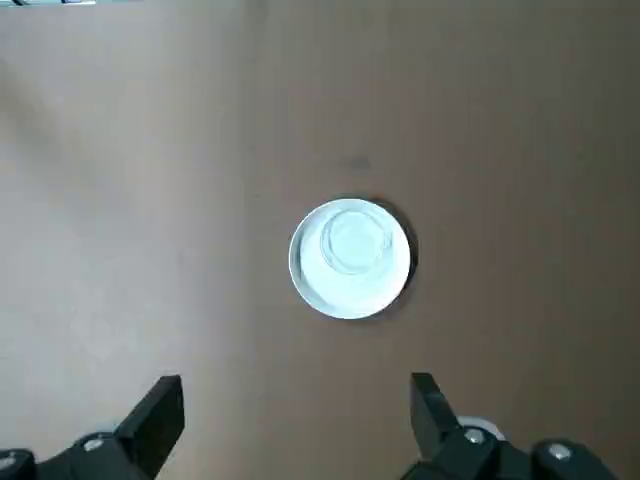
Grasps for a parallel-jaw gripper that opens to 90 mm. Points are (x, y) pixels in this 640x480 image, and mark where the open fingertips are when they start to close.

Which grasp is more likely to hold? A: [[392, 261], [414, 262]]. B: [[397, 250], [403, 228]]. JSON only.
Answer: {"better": "A", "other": "finger_hits_object"}

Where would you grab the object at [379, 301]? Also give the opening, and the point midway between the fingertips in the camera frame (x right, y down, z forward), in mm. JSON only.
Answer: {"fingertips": [[390, 243], [411, 235]], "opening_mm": 34, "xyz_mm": [122, -3, 599]}

